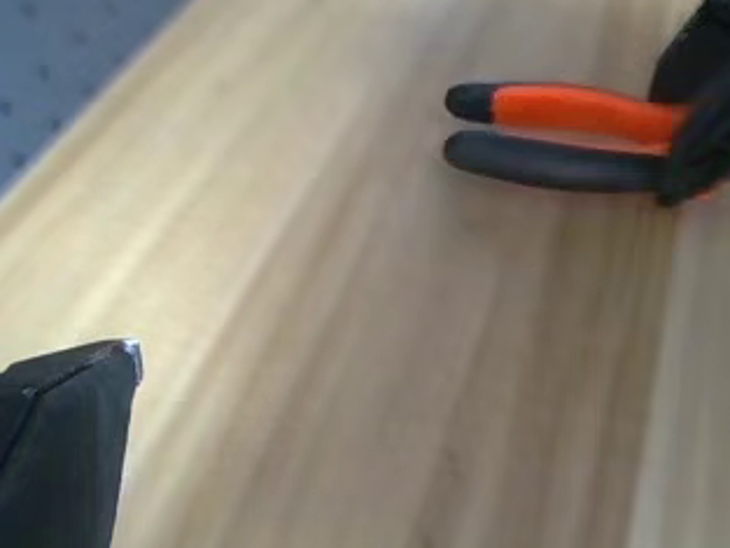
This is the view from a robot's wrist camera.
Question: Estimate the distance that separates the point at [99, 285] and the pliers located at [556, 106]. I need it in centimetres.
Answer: 18.0 centimeters.

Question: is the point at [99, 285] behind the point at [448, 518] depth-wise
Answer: Yes.

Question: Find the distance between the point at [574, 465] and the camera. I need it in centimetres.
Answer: 27.9 centimeters.

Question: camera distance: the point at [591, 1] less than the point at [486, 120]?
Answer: No.

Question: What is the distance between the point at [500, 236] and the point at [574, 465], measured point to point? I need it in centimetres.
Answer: 9.9 centimeters.

